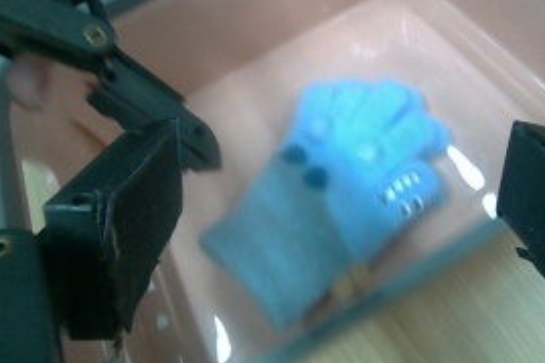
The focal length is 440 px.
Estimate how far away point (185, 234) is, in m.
0.242
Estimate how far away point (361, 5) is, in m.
0.306
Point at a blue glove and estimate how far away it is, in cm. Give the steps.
Location: (345, 179)
Edge pixels: (227, 270), (422, 105)
Size in the image = sqrt((422 - 227)**2 + (270 - 105)**2) = 255 px
Actual size ~ 13.2 cm
Distance = focal length * actual size / size in the image = 440 * 13.2 / 255 = 22.8 cm
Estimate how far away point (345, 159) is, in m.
0.227
